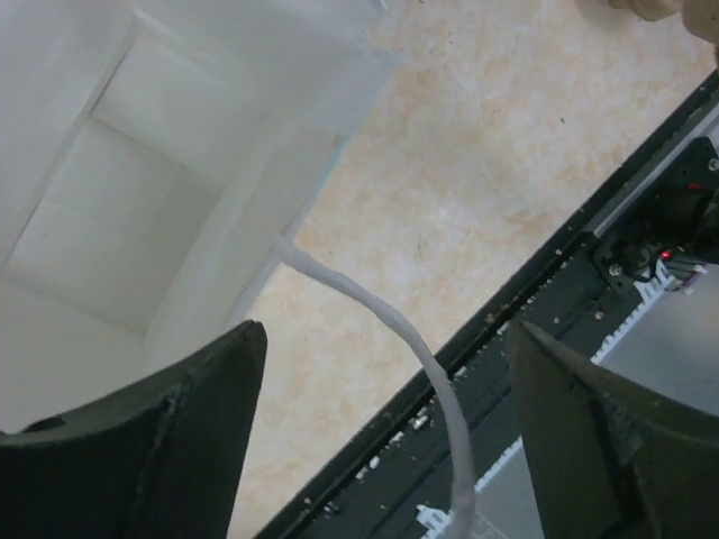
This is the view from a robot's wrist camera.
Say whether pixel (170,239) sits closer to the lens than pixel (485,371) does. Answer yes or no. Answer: yes
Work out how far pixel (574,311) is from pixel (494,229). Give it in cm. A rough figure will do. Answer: 14
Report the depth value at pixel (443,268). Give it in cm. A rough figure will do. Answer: 47
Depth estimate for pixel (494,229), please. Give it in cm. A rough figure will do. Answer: 48
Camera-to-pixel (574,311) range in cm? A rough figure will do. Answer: 52
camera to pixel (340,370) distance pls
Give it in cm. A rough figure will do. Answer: 46
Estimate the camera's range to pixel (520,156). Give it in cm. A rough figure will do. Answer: 47
